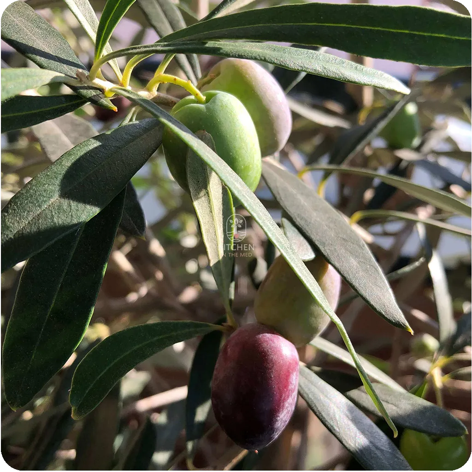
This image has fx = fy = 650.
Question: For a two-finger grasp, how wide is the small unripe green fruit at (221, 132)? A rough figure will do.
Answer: 2 cm

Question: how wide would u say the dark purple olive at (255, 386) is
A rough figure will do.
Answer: 2 cm

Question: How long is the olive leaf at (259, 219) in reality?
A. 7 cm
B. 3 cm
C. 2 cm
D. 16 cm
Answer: A.

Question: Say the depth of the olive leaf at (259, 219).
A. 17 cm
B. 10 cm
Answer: B.

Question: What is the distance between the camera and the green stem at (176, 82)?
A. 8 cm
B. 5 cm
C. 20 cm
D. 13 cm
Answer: D.

